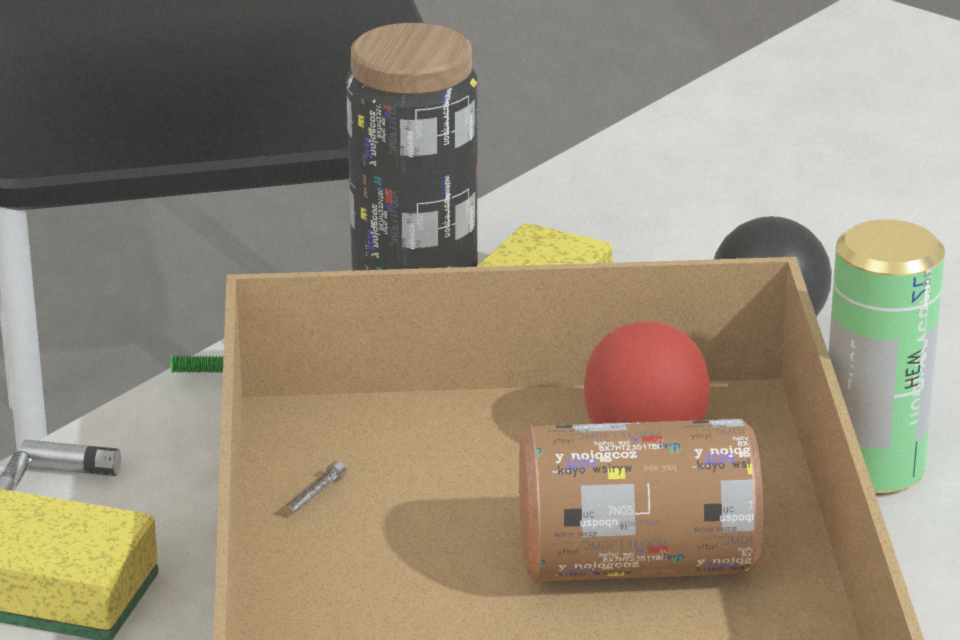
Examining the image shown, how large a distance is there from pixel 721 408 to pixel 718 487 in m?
0.181

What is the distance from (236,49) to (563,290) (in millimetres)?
1183

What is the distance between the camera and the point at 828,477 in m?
1.368

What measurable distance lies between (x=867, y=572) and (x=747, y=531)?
2.44 inches

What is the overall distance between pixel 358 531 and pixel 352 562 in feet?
0.088

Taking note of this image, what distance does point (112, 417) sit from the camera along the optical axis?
4.846 feet

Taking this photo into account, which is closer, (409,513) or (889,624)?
(889,624)

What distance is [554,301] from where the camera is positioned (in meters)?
1.472

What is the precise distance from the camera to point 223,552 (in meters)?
1.236

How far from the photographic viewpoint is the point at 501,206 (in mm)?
1686

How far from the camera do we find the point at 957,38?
1899mm

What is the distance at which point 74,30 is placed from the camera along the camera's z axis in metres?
2.635

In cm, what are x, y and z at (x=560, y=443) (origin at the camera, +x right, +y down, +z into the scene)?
(3.8, 5.8, 131.1)

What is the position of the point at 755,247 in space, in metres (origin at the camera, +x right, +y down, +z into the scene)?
(0.149, -0.039, 1.513)

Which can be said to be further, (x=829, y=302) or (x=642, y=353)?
(x=829, y=302)

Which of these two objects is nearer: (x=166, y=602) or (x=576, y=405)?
(x=166, y=602)

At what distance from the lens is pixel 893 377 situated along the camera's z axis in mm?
1371
